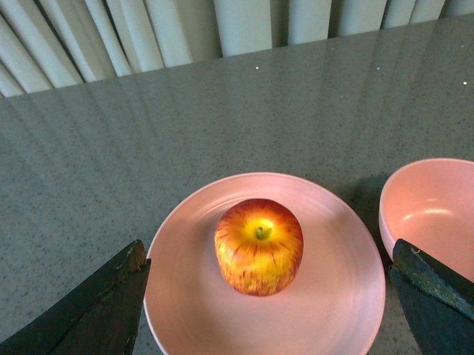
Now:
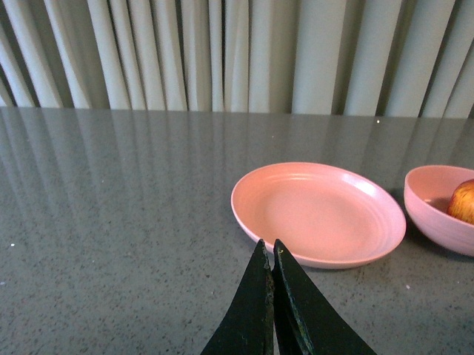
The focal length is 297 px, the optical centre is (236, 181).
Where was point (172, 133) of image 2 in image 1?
[65, 137]
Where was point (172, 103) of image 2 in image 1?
[58, 78]
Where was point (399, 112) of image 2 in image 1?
[357, 28]
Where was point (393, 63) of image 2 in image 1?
out of view
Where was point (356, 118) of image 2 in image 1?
[304, 46]
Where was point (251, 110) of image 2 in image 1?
[168, 64]
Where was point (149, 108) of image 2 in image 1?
[29, 91]
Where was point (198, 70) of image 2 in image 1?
[74, 25]
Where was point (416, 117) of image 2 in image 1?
[378, 29]
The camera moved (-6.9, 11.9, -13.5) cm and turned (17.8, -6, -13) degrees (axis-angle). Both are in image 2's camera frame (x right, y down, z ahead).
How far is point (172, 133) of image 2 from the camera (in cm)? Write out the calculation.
Match in image 1: (65, 137)
Lens distortion: small
Corrected for the turn = (65, 137) rotated by (-17.8, 6, 13) degrees = (109, 197)
Shift in y = 197 - 133 = 64 px
Pixels from centre = 197 - 181 = 16 px
Depth = (focal length * move down - pixels from centre * move ahead) / shift = (297 * 11.9 - 16 * (-13.5)) / 64 = (3534.3 - (-216)) / 64 = 3750.3 / 64 = 58.6 cm
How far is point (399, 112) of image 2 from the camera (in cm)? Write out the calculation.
Match in image 1: (357, 28)
Lens distortion: small
Corrected for the turn = (357, 28) rotated by (-17.8, 6, 13) degrees = (403, 158)
Shift in y = 158 - 112 = 46 px
Pixels from centre = 158 - 181 = -23 px
Depth = (focal length * move down - pixels from centre * move ahead) / shift = (297 * 11.9 - (-23) * (-13.5)) / 46 = (3534.3 - 310.5) / 46 = 3223.8 / 46 = 70.1 cm
